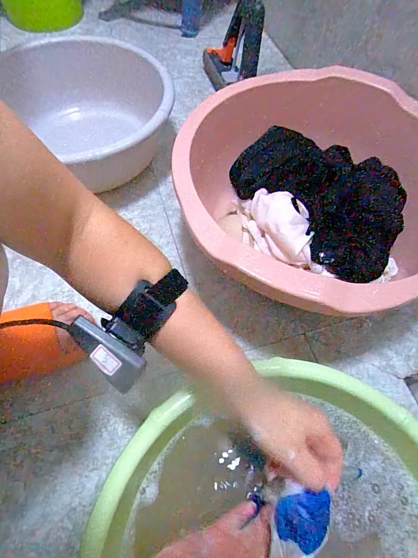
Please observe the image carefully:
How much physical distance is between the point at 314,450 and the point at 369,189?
0.433 metres

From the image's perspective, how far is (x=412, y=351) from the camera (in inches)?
19.41

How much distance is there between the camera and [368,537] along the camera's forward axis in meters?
0.317

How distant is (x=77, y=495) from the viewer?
395 mm

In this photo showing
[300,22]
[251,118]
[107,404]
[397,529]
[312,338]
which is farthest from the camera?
[300,22]

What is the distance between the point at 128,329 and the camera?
10.29 inches

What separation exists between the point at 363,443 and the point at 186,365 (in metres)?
0.239

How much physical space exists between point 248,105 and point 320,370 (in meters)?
0.444

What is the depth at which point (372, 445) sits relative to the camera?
0.354 metres

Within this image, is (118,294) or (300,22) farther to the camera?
(300,22)

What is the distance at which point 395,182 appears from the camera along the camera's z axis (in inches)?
20.34

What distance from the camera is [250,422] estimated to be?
25.1 cm

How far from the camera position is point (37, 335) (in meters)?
0.447

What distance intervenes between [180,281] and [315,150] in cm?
43.1

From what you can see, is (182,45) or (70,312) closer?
(70,312)

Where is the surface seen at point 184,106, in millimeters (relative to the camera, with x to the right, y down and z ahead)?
(-57, -406, 754)

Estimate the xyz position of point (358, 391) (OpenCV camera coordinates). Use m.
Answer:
(0.159, 0.119, 0.339)

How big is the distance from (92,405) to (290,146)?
53.3cm

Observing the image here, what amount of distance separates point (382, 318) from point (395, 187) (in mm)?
215

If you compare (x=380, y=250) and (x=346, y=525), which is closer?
(x=346, y=525)

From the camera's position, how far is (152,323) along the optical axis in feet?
0.849

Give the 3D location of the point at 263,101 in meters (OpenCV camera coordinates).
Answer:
(0.093, -0.306, 0.549)

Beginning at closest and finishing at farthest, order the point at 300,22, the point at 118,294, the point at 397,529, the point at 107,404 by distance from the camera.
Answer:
1. the point at 118,294
2. the point at 397,529
3. the point at 107,404
4. the point at 300,22
